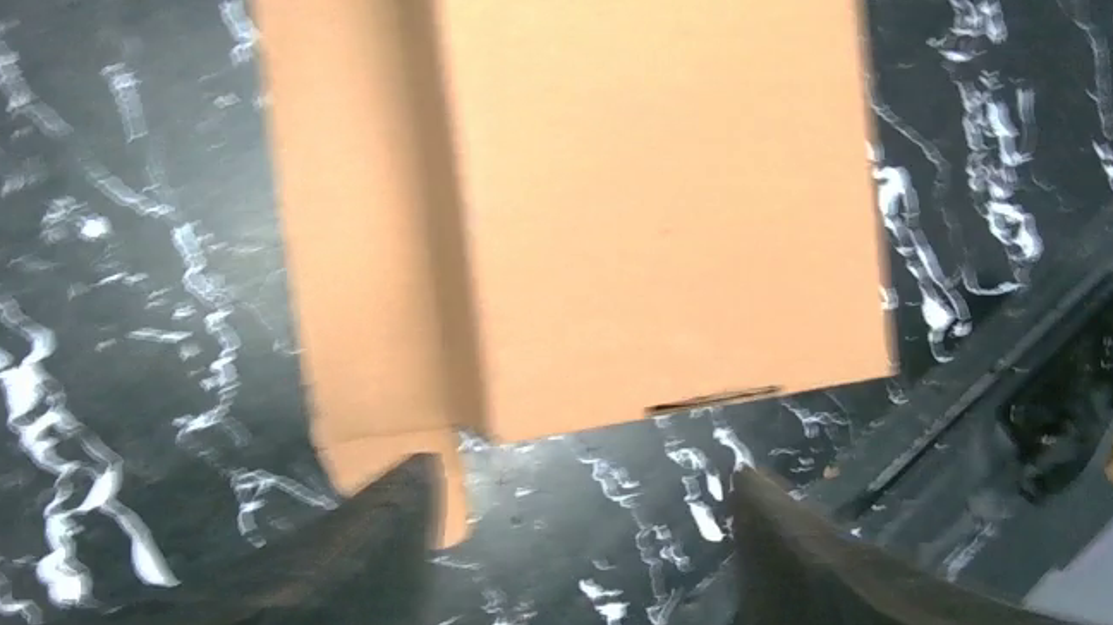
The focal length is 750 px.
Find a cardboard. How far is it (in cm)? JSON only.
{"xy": [569, 136], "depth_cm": 26.8}
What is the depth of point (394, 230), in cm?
30.8
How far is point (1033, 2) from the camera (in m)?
0.430
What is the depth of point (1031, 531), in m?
0.446
